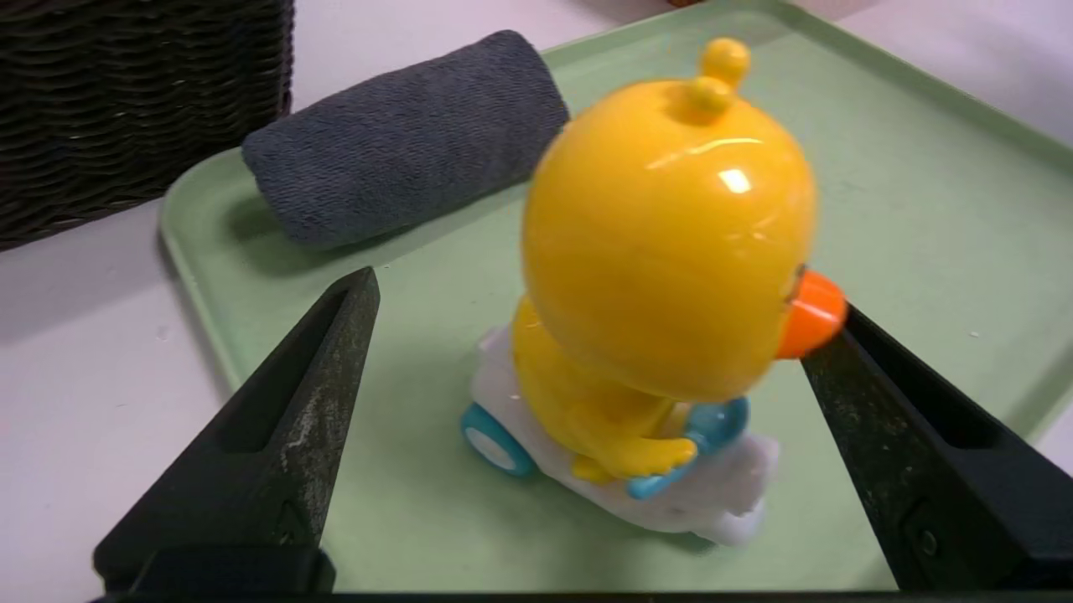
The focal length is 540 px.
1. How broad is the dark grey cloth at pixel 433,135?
5.4 cm.
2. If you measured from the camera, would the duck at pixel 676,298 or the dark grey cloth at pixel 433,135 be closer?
The duck.
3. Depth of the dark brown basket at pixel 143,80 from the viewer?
17.4 cm.
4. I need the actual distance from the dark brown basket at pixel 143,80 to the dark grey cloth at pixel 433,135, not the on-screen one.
9.4 cm.
